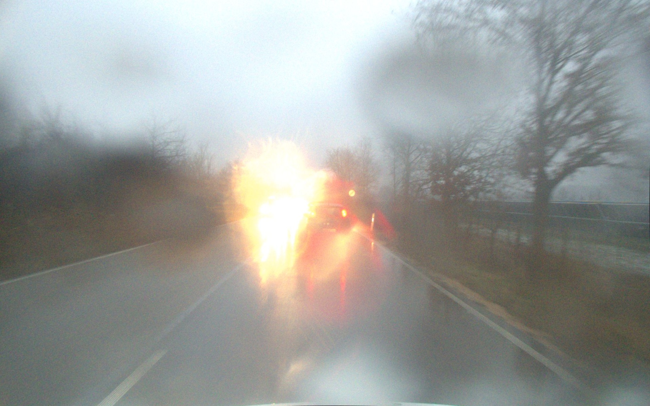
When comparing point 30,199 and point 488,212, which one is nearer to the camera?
point 30,199

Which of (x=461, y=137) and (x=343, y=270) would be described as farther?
(x=461, y=137)

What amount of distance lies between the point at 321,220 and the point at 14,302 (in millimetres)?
12045

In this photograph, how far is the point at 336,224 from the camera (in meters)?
19.1

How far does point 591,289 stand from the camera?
16.9 m

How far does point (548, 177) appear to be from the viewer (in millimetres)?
14136

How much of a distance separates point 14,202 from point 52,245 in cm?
260

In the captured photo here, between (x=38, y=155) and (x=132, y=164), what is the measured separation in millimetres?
10908

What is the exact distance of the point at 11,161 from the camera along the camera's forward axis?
61.3ft

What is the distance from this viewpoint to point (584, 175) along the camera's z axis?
14.7 m

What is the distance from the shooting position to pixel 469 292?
9735mm

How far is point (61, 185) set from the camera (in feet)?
71.0

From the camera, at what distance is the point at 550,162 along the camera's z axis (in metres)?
13.0

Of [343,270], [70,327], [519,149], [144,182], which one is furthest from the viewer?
[144,182]

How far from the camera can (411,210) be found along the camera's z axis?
38.7 m

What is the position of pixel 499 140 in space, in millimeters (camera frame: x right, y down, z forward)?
(8113, -2729, 26264)

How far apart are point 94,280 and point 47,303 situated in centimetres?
241

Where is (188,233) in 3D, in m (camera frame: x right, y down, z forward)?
(-6.24, 1.44, 23.97)

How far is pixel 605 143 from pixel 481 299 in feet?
23.2

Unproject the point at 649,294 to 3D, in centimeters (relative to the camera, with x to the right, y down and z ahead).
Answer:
(659, 187, 1130)

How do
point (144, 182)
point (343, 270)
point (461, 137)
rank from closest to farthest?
point (343, 270)
point (461, 137)
point (144, 182)

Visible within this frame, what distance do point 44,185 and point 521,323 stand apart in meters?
19.0
